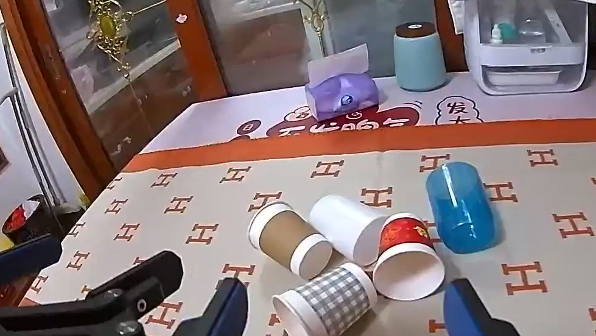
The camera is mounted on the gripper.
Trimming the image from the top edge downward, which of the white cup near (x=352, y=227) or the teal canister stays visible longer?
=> The white cup.
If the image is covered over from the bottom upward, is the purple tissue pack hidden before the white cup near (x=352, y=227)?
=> No.
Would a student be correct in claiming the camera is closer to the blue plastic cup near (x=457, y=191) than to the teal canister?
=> Yes.
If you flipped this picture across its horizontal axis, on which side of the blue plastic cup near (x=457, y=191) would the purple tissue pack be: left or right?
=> Left.
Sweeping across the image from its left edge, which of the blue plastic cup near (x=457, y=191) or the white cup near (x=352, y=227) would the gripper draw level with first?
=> The white cup.
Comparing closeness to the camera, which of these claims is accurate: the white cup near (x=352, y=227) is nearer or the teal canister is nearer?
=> The white cup is nearer.
